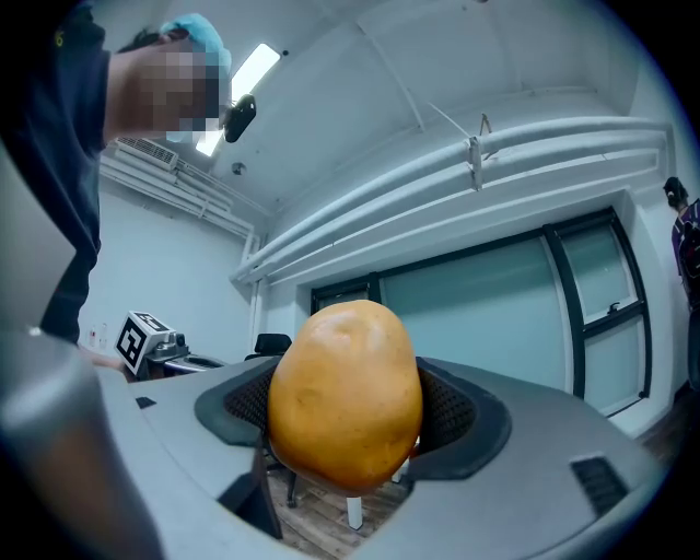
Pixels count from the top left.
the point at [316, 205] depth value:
2189 mm.
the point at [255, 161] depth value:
1921 mm.
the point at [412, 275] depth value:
1653 mm.
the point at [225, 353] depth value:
2005 mm.
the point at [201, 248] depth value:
2031 mm.
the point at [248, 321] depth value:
2464 mm.
